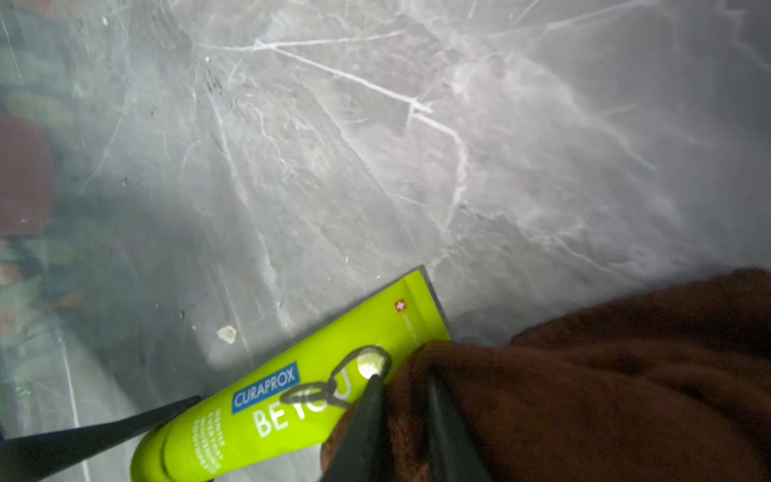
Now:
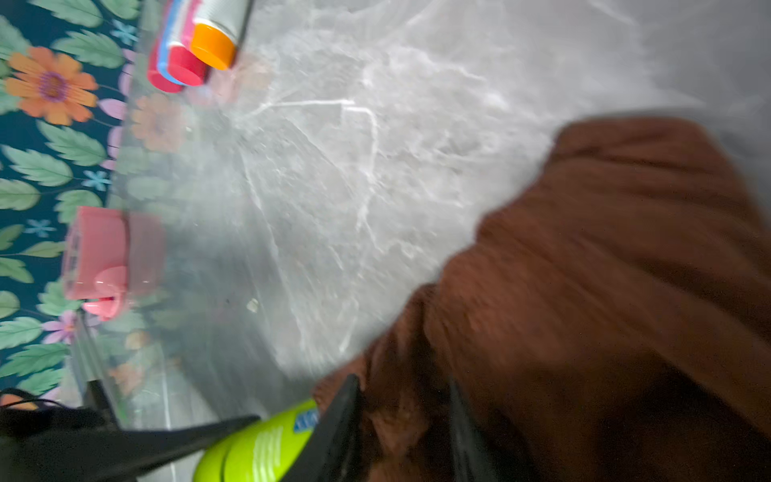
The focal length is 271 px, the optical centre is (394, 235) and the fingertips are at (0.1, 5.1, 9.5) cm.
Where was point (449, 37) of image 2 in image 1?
[611, 83]
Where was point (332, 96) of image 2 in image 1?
[394, 85]
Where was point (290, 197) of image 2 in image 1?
[303, 209]
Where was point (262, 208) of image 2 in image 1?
[249, 205]
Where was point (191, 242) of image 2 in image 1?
[115, 206]
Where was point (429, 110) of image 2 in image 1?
[559, 177]
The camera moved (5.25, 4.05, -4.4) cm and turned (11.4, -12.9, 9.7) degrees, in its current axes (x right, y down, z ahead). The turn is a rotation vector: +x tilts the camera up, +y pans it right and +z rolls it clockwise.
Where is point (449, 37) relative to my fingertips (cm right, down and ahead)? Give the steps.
Same point in image 1: (611, 83)
Lens distortion: small
Without the rotation = (611, 83) rotated by (-11.4, 12.9, -9.7) degrees = (669, 82)
Parallax in x = 669 - 449 = 220 px
Pixels from centre = 669 - 394 = 275 px
Depth = (focal length × move right - pixels from centre × move ahead) / parallax = (271 × 5.25 - 275 × (-4.4)) / 220 = (1422.75 - (-1210)) / 220 = 2632.75 / 220 = 12.0 cm
Right of the camera ≈ 2.4 cm
Down from the camera ≈ -8.2 cm
From the fingertips = (right, down, depth) - fingertips = (2.4, -8.2, 12.0) - (0.1, 5.1, 9.5) = (2.3, -13.3, 2.5) cm
Between the fingers? no
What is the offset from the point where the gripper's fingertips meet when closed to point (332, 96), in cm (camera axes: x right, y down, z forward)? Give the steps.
Same point in image 1: (394, 85)
Lens distortion: small
Without the rotation = (394, 85) rotated by (-11.4, 12.9, -9.7) degrees = (434, 144)
Parallax in x = 434 - 332 = 102 px
Pixels from centre = 434 - 394 = 40 px
Depth = (focal length × move right - pixels from centre × move ahead) / parallax = (271 × 5.25 - 40 × (-4.4)) / 102 = (1422.75 - (-176)) / 102 = 1598.75 / 102 = 15.7 cm
Right of the camera ≈ -3.6 cm
Down from the camera ≈ -7.6 cm
From the fingertips = (right, down, depth) - fingertips = (-3.6, -7.6, 15.7) - (0.1, 5.1, 9.5) = (-3.7, -12.7, 6.2) cm
Between the fingers? no
